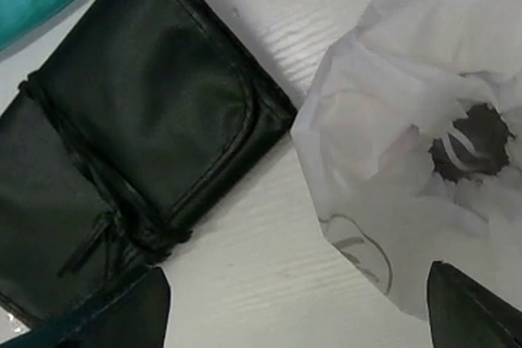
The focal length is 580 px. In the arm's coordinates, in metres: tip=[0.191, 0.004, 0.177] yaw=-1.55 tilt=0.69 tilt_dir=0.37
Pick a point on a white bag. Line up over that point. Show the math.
White bag: at (503, 141)
Going straight down, the gripper lands at: (343, 224)
Offset right in the image ≈ 0.052 m
Offset up in the image ≈ 0.027 m
Image right, in the arm's axes = (cos(yaw), sin(yaw)) = (cos(-1.55), sin(-1.55)) = (0.021, -1.000)
Image up, in the arm's axes = (-sin(yaw), cos(yaw)) = (1.000, 0.021)
Move = offset right × image right + offset up × image up = 0.052 × (0.021, -1.000) + 0.027 × (1.000, 0.021) = (0.028, -0.051) m
New position = tip + move = (0.191, 0.004) + (0.028, -0.051) = (0.219, -0.047) m
Length of the move = √(0.028² + (-0.051)²) = 0.058 m
Lined up before moving (within 0.02 m)? 0.058 ≥ 0.02, so no
